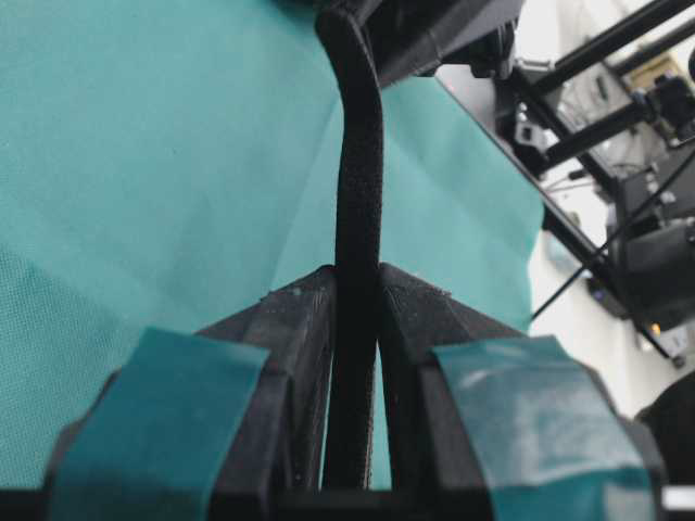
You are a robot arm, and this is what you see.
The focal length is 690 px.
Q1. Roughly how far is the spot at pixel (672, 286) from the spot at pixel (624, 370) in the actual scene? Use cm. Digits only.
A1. 216.1

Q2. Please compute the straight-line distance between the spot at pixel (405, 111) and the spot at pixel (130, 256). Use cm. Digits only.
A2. 28.1

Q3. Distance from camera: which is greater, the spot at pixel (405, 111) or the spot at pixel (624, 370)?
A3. spot at pixel (624, 370)

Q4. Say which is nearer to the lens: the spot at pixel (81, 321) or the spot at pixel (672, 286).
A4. spot at pixel (81, 321)

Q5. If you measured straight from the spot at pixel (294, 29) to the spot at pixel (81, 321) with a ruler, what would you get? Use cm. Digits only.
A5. 26.5

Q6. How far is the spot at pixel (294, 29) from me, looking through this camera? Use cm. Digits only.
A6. 45.0

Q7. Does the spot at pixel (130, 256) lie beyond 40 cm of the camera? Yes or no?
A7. no

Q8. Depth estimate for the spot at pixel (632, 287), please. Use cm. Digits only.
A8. 66.4

